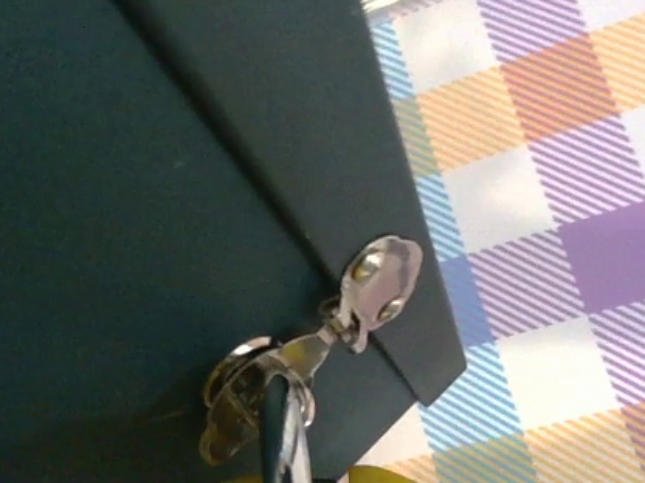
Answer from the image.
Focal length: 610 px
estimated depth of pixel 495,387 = 580 mm
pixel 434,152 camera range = 635 mm
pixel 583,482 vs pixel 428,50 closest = pixel 583,482
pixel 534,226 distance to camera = 600 mm
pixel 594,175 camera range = 596 mm
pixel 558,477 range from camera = 553 mm
